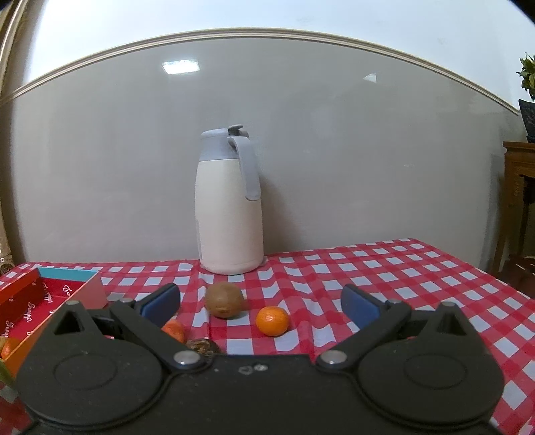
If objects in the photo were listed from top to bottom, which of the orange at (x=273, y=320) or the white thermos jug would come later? the orange
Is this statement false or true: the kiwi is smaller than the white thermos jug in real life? true
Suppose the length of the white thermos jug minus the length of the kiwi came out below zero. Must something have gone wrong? yes
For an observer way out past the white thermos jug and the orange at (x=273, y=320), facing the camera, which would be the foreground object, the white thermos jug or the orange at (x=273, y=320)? the white thermos jug
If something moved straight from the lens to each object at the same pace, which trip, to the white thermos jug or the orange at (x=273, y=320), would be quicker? the orange
